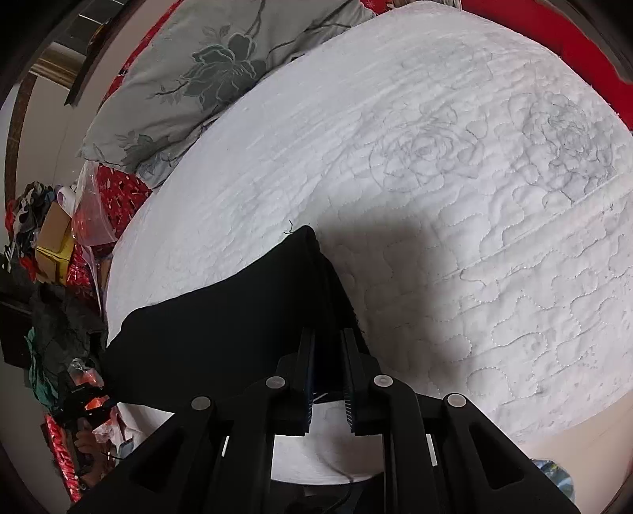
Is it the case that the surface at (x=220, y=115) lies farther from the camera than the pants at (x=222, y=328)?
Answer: yes
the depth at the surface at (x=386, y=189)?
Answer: Somewhere near 15.2 cm.
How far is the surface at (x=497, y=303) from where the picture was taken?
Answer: 10.4 cm.
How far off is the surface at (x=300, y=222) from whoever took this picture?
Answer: Its depth is about 18.3 cm.
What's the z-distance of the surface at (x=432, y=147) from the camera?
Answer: It's roughly 13.9 cm from the lens.
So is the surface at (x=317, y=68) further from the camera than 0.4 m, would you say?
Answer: no
